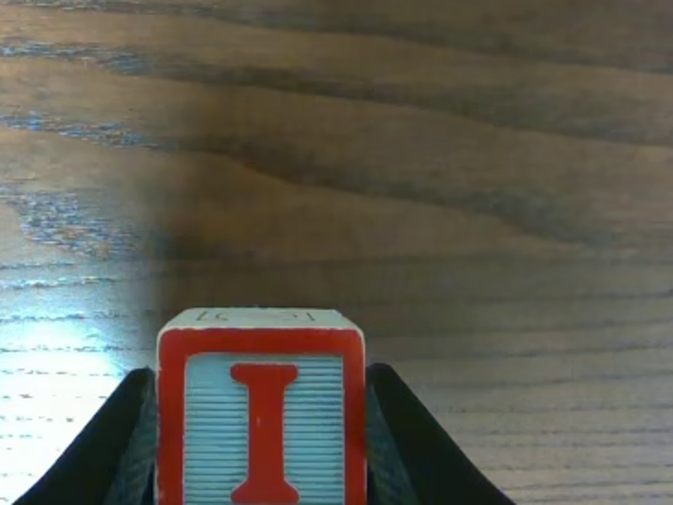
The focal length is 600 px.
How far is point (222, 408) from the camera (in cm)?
8.0
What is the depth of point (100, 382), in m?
0.116
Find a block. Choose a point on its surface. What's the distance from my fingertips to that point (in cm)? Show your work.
Where the fingertips would meet: at (249, 416), depth ≈ 9.5 cm
Block: at (262, 395), depth ≈ 8.0 cm
Ahead = object depth − fingertip depth = 8.0 − 9.5 = -1.5 cm
Right of the fingertips ≈ 0.2 cm
Down from the fingertips ≈ -0.8 cm
Distance = √(ahead² + right² + down²) = √((-1.5)² + 0.2² + (-0.8)²) = 1.7 cm
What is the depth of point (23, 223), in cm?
11.3
